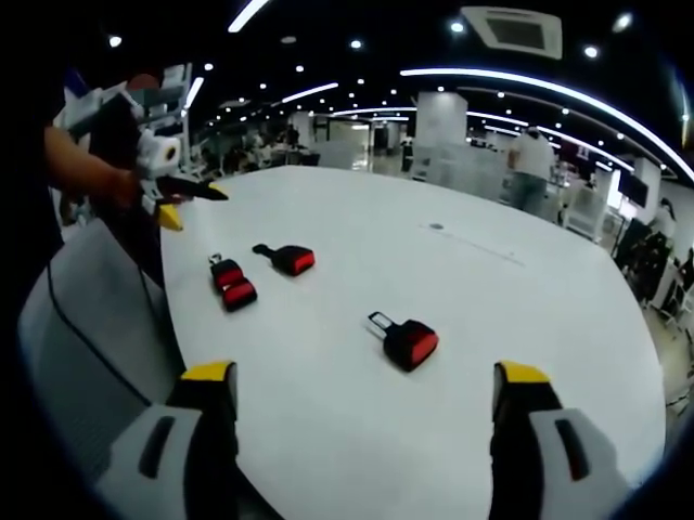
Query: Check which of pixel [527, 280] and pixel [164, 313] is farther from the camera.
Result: pixel [527, 280]
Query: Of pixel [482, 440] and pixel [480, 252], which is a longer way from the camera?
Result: pixel [480, 252]
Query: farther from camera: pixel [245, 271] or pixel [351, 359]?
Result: pixel [245, 271]
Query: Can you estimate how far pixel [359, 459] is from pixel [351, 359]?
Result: 11.4cm
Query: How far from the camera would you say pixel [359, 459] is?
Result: 13.8cm
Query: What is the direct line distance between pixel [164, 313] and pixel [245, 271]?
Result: 17.2cm
